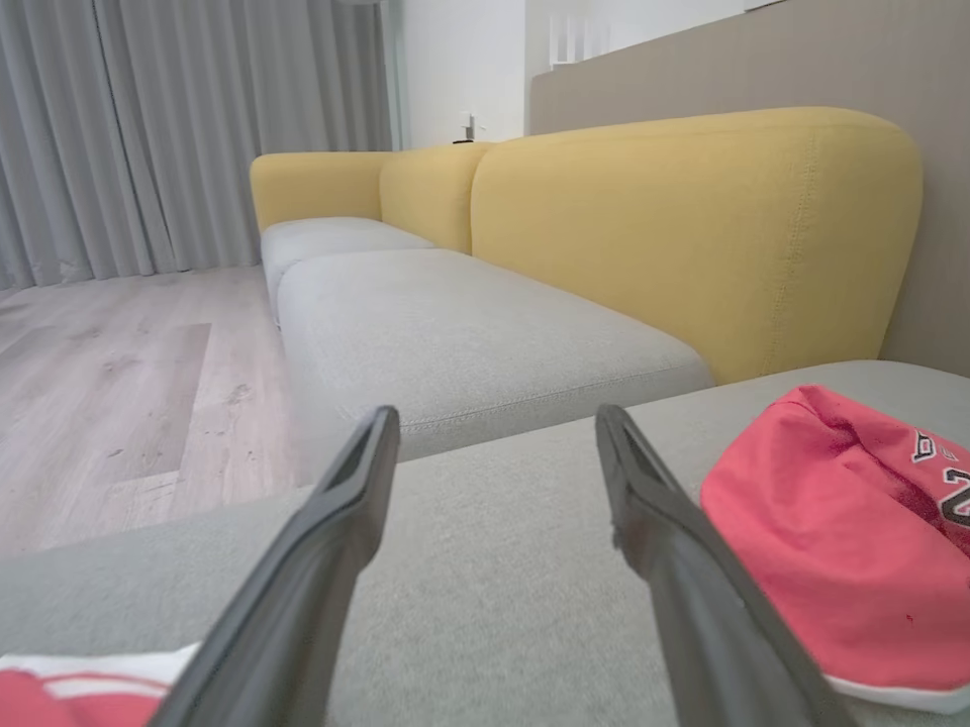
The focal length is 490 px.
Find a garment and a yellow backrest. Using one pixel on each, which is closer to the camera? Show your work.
Garment: pixel (902, 561), depth ~ 21.3 cm
Yellow backrest: pixel (722, 223), depth ~ 73.8 cm
Depths: 21.3 < 73.8
Closer to the camera: garment
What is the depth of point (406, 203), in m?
2.145
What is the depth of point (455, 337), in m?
0.708
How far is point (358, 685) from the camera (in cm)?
21.8
